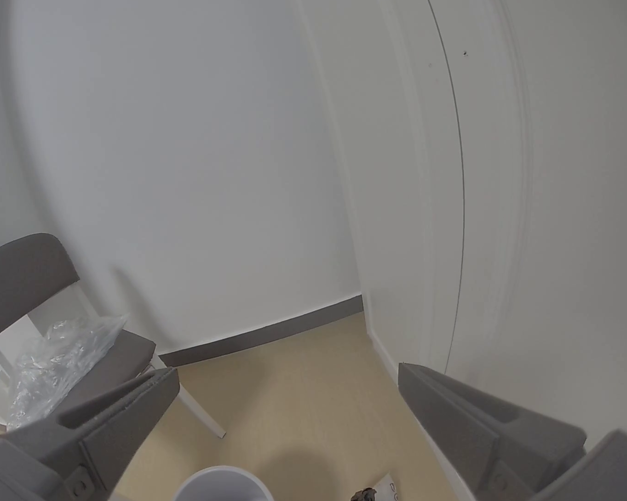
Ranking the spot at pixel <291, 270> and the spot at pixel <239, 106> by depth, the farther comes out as the spot at pixel <291, 270>.
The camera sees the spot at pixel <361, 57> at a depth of 28.9 cm.
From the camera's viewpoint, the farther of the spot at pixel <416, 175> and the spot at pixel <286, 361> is the spot at pixel <286, 361>.
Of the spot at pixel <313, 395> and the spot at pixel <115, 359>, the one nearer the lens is the spot at pixel <115, 359>.
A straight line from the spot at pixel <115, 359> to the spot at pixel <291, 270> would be 63.7 cm long.
